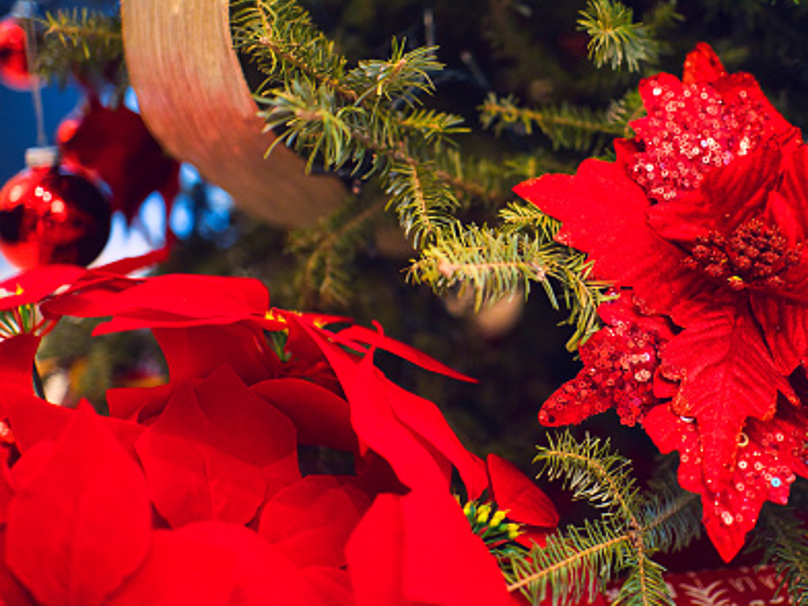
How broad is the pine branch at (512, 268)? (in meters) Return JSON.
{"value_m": 0.042}

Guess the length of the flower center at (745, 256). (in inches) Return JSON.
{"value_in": 2.0}

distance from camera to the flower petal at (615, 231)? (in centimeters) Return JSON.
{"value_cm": 51.0}

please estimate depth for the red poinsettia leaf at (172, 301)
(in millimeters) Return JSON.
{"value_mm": 497}

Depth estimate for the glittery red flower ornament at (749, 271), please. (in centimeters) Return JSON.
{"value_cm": 50.5}

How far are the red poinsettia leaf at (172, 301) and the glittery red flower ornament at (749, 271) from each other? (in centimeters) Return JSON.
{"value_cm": 27.2}

